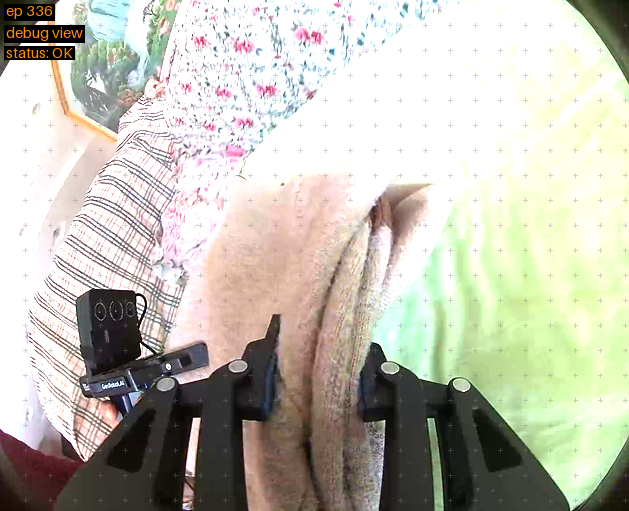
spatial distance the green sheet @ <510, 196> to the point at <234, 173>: 24.6 in
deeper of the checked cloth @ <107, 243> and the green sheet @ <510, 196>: the checked cloth
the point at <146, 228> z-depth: 23.8 in
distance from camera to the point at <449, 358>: 4.4 in
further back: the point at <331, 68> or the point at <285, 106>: the point at <285, 106>
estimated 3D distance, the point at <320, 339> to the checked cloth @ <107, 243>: 27.9 in
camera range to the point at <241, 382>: 2.9 in
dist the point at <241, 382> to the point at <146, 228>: 28.6 in
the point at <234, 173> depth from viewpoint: 23.6 in
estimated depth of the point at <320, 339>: 3.6 in
